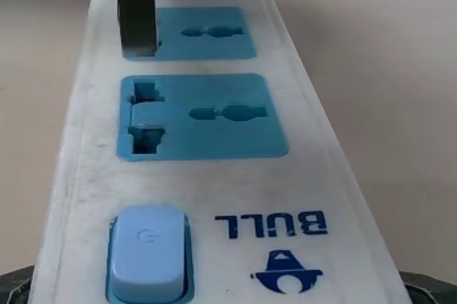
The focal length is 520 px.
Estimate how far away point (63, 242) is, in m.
0.080
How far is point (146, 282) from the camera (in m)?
0.069
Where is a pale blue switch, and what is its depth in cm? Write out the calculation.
Position in the image: (148, 238)
Edge pixels: (109, 255), (185, 255)
Apparent span = 185 - 109 = 76 px
Physical span ~ 1.0 cm
Distance from the camera = focal length * physical span / apparent span = 520 * 1.0 / 76 = 6.8 cm
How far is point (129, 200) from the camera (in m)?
0.086
